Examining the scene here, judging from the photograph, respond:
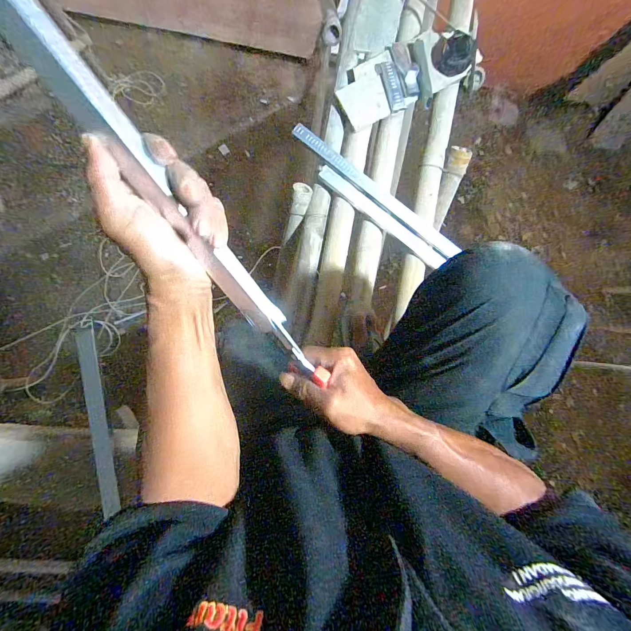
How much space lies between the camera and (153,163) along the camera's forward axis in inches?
9.07

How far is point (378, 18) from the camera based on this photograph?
752 millimetres

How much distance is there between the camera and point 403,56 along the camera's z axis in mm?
708

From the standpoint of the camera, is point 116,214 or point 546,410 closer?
point 116,214

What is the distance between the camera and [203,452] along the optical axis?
0.920ft

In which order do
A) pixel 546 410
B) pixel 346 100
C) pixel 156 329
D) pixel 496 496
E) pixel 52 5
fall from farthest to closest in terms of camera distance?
pixel 52 5
pixel 346 100
pixel 546 410
pixel 496 496
pixel 156 329

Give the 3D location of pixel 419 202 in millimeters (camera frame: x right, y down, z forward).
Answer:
(239, -262, 729)

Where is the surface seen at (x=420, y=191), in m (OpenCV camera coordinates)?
(0.244, -0.286, 0.731)

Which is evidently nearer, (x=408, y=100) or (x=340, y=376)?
(x=340, y=376)

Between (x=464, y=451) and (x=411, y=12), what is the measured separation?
3.228 feet

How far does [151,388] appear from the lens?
0.275 meters

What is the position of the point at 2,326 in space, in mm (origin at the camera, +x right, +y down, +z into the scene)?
(-2016, 70, 2032)

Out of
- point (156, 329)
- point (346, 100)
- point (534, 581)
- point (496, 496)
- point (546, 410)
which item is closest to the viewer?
point (534, 581)

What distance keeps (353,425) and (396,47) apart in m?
0.832

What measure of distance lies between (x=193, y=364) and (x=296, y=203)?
0.524m

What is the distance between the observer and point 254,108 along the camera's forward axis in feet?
7.753

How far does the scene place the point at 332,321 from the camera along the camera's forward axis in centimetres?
66.1

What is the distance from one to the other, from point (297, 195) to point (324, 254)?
0.144 m

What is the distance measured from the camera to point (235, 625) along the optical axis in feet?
0.585

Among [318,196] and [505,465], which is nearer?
[505,465]

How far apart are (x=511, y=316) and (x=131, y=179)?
14.49 inches

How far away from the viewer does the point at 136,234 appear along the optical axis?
23.2cm

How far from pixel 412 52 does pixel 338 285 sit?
554 mm
